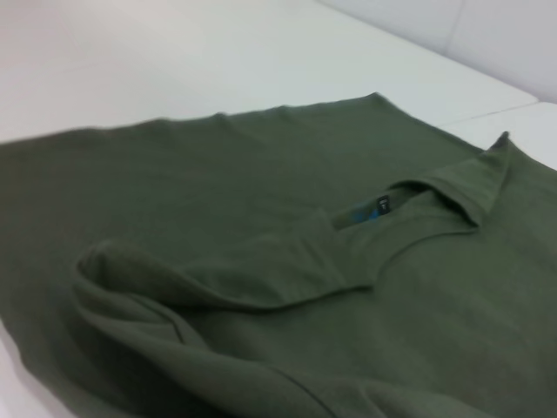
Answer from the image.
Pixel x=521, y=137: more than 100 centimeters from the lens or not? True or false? false
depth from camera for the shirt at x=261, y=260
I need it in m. 0.355
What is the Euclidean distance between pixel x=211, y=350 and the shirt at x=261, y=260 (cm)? 8.6
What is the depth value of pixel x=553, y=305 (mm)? 377
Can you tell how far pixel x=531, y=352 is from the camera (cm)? 33.1
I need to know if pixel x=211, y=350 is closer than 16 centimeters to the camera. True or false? false
